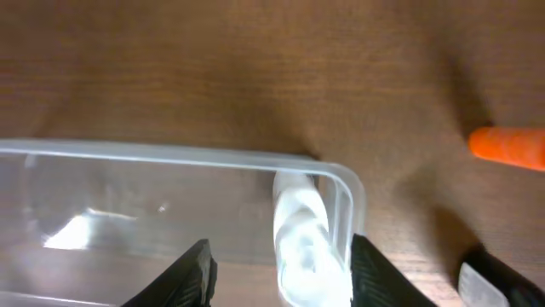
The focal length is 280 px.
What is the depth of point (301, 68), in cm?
24.5
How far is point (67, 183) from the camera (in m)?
0.28
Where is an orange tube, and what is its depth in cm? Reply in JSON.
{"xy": [512, 146], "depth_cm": 19.5}
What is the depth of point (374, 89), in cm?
24.3
